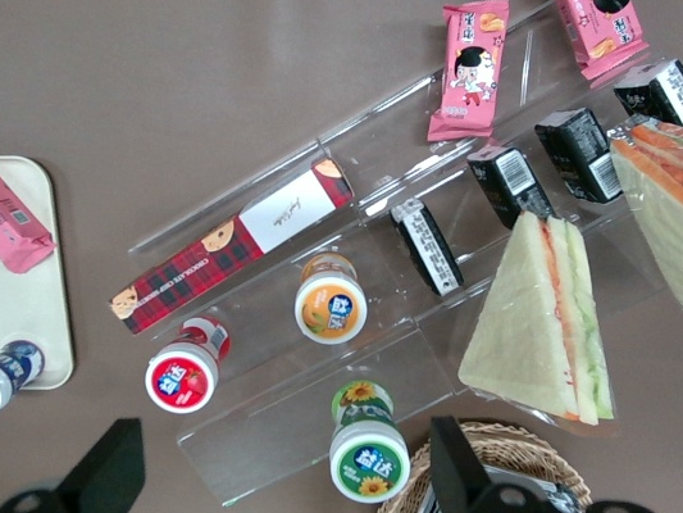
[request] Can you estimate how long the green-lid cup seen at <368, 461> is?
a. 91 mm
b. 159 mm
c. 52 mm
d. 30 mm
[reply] a
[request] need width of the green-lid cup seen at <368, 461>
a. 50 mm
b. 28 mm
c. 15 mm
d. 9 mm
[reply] a
